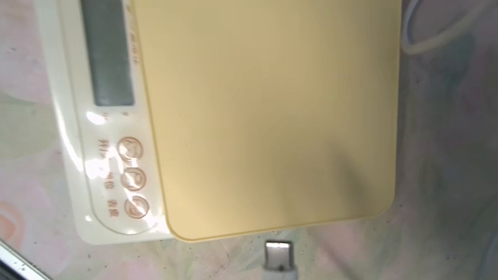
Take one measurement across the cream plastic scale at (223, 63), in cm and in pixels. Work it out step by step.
True size ≈ 17.7 cm
Edges: (52, 96), (397, 100)
Size in the image = √((397 - 52)² + (100 - 96)²) = 345 px
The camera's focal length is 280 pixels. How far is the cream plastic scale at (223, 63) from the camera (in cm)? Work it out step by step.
Distance from the camera = focal length × true size / size in the image = 280 × 17.7 / 345 = 14.4 cm
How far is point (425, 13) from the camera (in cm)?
17.9
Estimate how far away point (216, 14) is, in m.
0.13
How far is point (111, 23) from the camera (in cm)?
13.4
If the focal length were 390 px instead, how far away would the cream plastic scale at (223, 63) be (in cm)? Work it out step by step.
Distance from the camera = focal length × true size / size in the image = 390 × 17.7 / 345 = 20.0 cm
